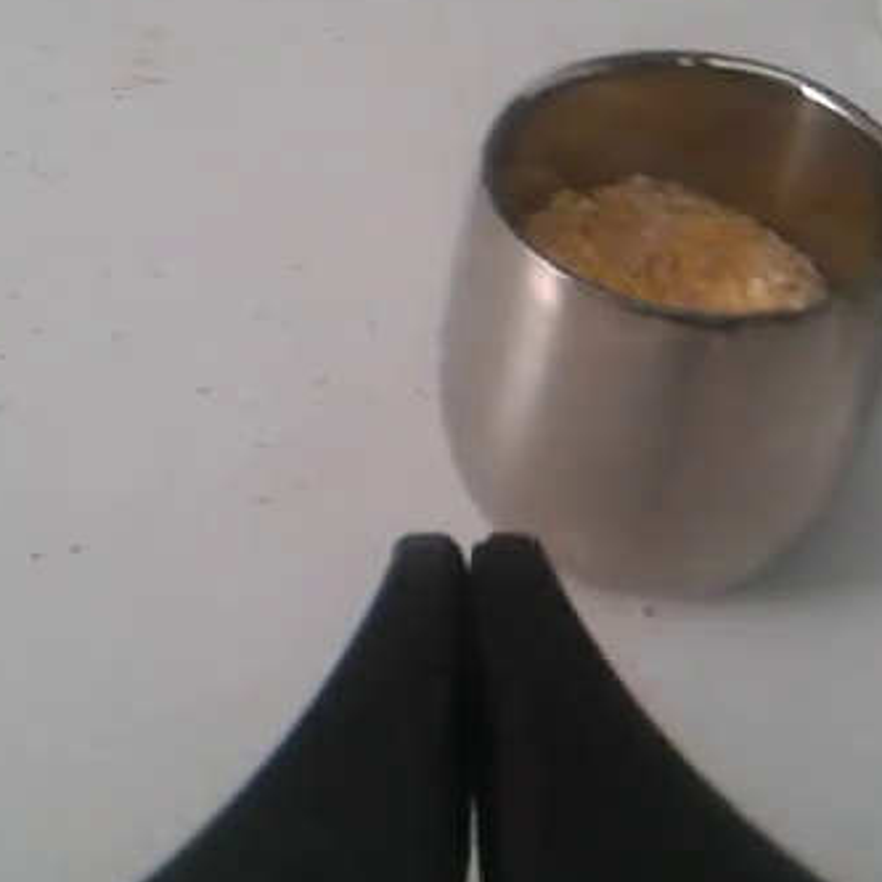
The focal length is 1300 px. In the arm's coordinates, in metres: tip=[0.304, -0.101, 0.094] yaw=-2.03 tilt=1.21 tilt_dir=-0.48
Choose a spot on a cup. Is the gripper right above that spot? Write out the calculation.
Cup: at (676, 395)
Spot straight below the gripper: below the picture
Gap right in the picture ≈ 0.034 m
Gap up in the picture ≈ 0.062 m
Picture right, in the arm's axes = (cos(yaw), sin(yaw)) = (cos(-2.03), sin(-2.03)) = (-0.443, -0.896)
Picture up, in the arm's axes = (-sin(yaw), cos(yaw)) = (0.896, -0.443)
Move = gap right × picture right + gap up × picture up = 0.034 × (-0.443, -0.896) + 0.062 × (0.896, -0.443) = (0.040, -0.058) m
Target = tip + move = (0.304, -0.101) + (0.040, -0.058) = (0.344, -0.159) m
Length of the move = √(0.040² + (-0.058)²) = 0.070 m
Lined up (within 0.02 m)? 0.070 ≥ 0.02, so no
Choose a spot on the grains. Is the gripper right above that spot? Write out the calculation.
Grains: at (676, 245)
Spot straight below the gripper: below the picture
Gap right in the picture ≈ 0.041 m
Gap up in the picture ≈ 0.105 m
Picture right, in the arm's axes = (cos(yaw), sin(yaw)) = (cos(-2.03), sin(-2.03)) = (-0.443, -0.896)
Picture up, in the arm's axes = (-sin(yaw), cos(yaw)) = (0.896, -0.443)
Move = gap right × picture right + gap up × picture up = 0.041 × (-0.443, -0.896) + 0.105 × (0.896, -0.443) = (0.076, -0.083) m
Target = tip + move = (0.304, -0.101) + (0.076, -0.083) = (0.380, -0.184) m
Length of the move = √(0.076² + (-0.083)²) = 0.113 m
Lined up (within 0.02 m)? 0.113 ≥ 0.02, so no
